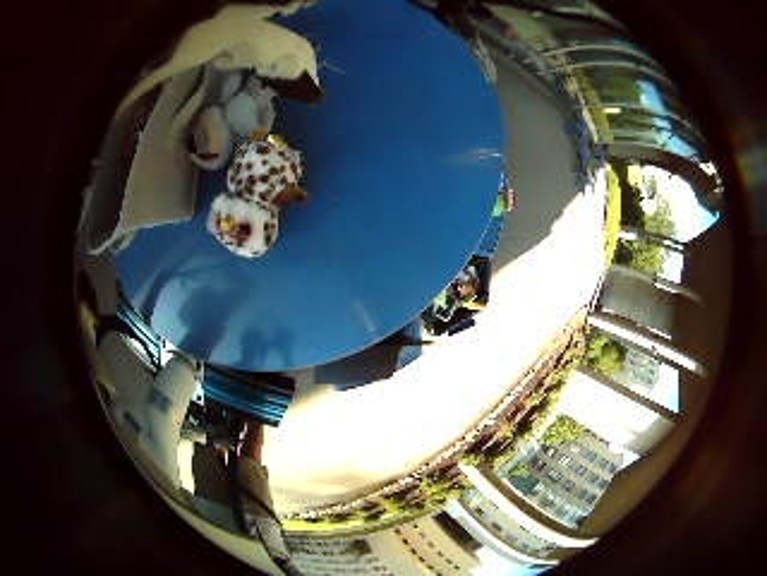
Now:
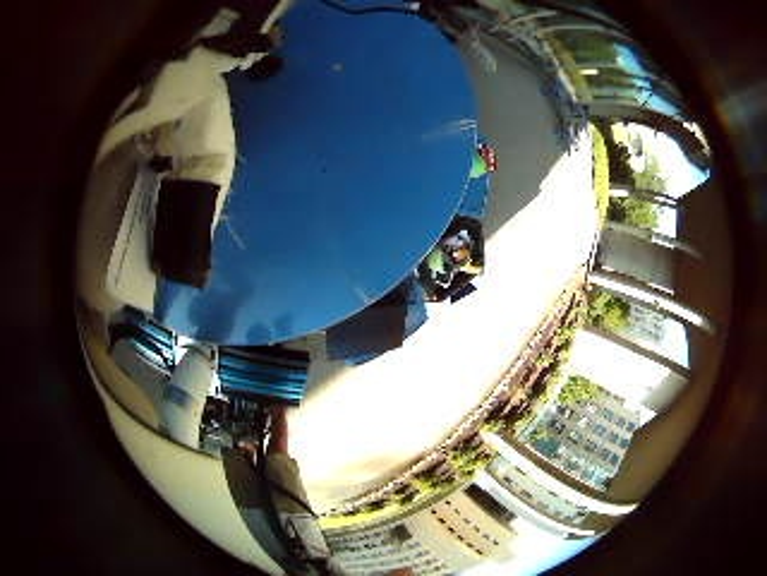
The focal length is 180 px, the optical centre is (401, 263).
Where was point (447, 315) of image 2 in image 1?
[443, 349]
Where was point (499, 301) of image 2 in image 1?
[497, 338]
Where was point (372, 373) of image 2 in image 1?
[361, 399]
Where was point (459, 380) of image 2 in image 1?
[444, 412]
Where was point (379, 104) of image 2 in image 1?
[406, 134]
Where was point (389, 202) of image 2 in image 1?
[401, 246]
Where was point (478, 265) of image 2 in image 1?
[481, 301]
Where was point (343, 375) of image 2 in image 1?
[327, 393]
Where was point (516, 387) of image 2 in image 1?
[502, 423]
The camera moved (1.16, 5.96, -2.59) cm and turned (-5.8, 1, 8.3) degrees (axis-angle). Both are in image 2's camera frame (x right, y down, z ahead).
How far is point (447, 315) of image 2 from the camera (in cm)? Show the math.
In image 1: (443, 349)
Lens distortion: small
With the camera's turn undone = (443, 349) rotated by (5.8, -1, -8.3) degrees = (448, 321)
Shift in y = 321 − 315 = 6 px, too small to triangulate
Depth ≈ 165.7 cm
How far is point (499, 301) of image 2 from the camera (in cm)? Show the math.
In image 1: (497, 338)
Lens distortion: too large to triangulate
Depth ≈ 217.2 cm
